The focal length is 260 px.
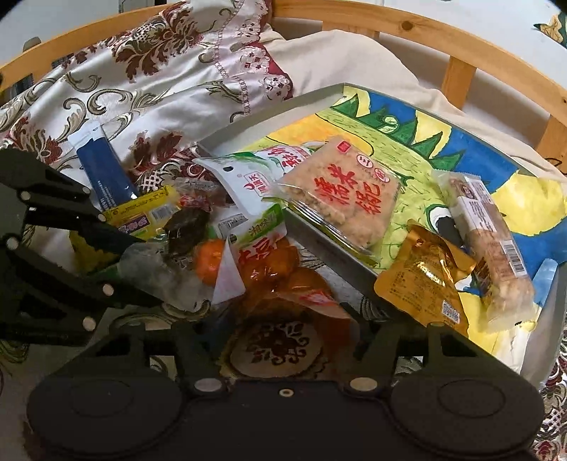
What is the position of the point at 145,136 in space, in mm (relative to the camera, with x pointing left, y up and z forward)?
(159, 122, 252)

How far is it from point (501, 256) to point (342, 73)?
0.36m

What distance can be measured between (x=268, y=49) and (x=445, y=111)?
0.957 feet

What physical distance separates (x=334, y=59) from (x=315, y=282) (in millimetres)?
385

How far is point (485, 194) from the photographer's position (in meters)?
0.18

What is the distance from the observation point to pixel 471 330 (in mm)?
145

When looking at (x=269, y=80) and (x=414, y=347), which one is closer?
(x=414, y=347)

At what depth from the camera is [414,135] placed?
28.7cm

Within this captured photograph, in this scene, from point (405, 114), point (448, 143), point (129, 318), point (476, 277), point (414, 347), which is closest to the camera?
point (414, 347)

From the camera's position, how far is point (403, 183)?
0.786ft

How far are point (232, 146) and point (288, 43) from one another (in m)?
0.25

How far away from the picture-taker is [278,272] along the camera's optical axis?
0.16 metres

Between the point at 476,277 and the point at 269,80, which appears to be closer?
the point at 476,277

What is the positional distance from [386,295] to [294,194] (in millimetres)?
88

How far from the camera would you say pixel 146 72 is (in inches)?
12.84

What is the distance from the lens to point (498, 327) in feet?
0.44

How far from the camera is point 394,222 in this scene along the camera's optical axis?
20.9 centimetres

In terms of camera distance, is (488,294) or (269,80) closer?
(488,294)

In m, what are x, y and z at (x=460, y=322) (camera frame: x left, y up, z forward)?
(-0.096, -0.043, 0.119)

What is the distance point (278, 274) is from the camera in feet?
0.51

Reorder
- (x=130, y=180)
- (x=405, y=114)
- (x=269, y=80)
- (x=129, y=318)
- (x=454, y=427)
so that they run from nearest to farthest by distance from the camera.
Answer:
(x=454, y=427), (x=129, y=318), (x=130, y=180), (x=405, y=114), (x=269, y=80)

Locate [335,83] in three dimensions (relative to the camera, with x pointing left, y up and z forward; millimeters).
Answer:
(-78, 255, 359)

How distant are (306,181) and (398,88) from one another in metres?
0.30
